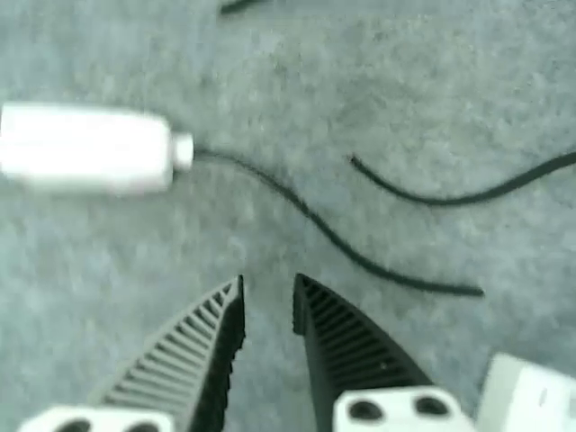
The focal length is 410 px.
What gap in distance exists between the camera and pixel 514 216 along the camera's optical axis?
0.581 ft

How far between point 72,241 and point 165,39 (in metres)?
0.089

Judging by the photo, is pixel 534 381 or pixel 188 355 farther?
pixel 534 381

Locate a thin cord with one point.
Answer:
[318, 221]

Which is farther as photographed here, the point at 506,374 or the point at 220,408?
the point at 506,374

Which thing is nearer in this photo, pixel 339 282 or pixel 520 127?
pixel 339 282

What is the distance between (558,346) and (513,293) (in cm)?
2.9

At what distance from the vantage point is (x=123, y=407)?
7.6 centimetres

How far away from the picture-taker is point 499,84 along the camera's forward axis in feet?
0.617

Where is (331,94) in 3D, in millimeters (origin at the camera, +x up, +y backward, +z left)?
(52, -175, -19)

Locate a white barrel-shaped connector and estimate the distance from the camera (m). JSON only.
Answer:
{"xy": [85, 148], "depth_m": 0.127}

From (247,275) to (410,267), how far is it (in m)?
0.066

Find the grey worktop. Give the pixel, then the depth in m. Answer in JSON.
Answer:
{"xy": [432, 81], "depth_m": 0.183}

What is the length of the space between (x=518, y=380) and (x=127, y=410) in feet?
0.443

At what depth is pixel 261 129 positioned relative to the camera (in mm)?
167

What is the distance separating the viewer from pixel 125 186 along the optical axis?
0.474 feet

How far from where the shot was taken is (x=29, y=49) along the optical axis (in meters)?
0.159

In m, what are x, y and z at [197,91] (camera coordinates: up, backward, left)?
(0.051, -0.166, 0.037)

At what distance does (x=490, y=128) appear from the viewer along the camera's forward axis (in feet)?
0.601

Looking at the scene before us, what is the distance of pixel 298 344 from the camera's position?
0.154m
